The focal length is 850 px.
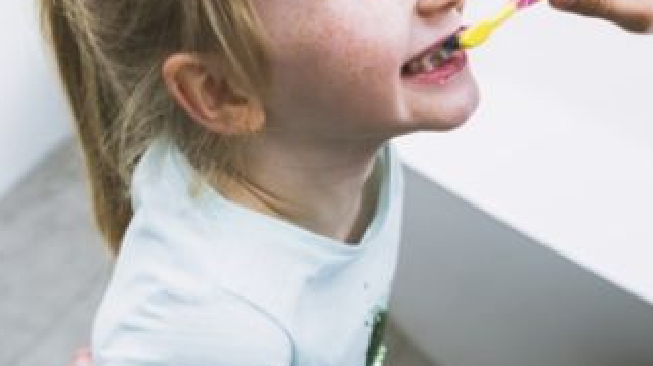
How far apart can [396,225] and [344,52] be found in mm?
254

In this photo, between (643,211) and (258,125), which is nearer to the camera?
(258,125)

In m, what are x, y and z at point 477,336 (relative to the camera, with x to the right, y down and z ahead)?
(0.20, 0.20, 1.12)

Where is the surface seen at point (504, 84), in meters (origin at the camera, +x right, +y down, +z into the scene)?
(0.34, -0.19, 1.57)

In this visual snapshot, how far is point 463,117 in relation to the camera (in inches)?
22.4

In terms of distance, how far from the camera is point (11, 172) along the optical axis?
1587 millimetres

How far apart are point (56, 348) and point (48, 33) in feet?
2.74

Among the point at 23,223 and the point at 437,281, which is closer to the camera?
the point at 437,281

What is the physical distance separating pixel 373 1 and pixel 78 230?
113 cm

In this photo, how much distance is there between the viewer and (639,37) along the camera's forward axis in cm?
141

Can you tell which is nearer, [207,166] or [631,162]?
[207,166]

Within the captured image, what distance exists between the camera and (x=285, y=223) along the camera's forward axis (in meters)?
0.61

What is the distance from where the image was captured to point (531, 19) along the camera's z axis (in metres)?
1.52

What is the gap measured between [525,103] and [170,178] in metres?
1.04

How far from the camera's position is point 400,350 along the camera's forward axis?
4.41ft

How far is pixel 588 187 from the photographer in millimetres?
1404

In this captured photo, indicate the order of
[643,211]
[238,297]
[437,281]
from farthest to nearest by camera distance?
[643,211] > [437,281] > [238,297]

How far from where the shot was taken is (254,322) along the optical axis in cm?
58

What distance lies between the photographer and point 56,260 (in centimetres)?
150

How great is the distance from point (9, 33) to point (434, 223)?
2.73 ft

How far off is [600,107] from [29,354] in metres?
1.04

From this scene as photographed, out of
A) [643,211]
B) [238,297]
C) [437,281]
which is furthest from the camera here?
[643,211]

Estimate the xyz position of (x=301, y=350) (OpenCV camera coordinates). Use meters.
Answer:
(-0.02, 0.12, 0.62)
